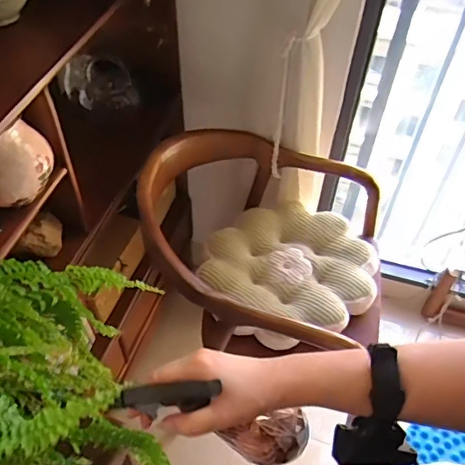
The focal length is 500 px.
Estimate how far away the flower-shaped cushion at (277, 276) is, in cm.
123.2
